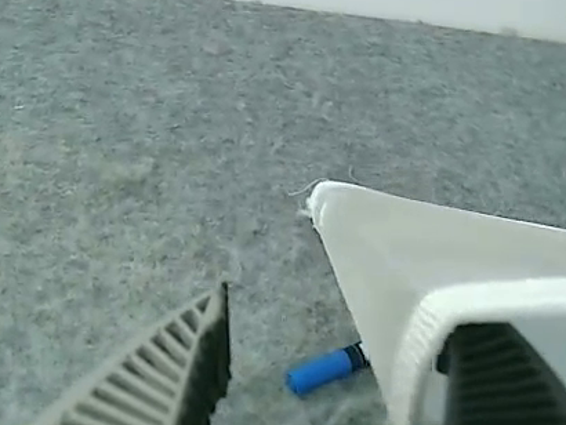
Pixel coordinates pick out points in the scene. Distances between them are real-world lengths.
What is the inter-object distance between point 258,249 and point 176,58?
0.431ft

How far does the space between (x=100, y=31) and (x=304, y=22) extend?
0.116 m

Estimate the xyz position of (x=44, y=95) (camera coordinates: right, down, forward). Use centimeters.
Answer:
(-11.8, -5.8, 31.1)

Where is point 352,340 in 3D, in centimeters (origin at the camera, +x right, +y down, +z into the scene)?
(2.7, 5.0, 24.4)

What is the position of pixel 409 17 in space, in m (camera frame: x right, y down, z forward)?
(0.082, -0.126, 0.400)

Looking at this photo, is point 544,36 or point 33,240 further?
point 544,36

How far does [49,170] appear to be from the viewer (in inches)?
11.07

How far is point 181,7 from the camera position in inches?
14.45

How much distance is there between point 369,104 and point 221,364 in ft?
0.767

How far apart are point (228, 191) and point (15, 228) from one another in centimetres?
9.0

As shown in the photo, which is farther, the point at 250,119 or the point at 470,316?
the point at 250,119

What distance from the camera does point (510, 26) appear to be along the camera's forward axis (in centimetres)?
40.2

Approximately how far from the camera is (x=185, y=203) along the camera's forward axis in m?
0.277

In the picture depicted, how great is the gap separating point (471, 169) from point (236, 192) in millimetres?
117

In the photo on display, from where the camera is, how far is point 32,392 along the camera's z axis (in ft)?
0.716

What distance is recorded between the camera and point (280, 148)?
11.90 inches

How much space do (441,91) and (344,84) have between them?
0.177 ft

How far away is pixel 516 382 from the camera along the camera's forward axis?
0.092 meters

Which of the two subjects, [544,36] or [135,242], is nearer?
[135,242]

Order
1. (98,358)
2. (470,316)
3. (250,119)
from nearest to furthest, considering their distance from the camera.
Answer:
1. (470,316)
2. (98,358)
3. (250,119)

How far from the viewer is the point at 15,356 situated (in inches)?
8.87

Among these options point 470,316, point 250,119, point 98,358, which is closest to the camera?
point 470,316

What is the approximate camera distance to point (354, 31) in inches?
14.53
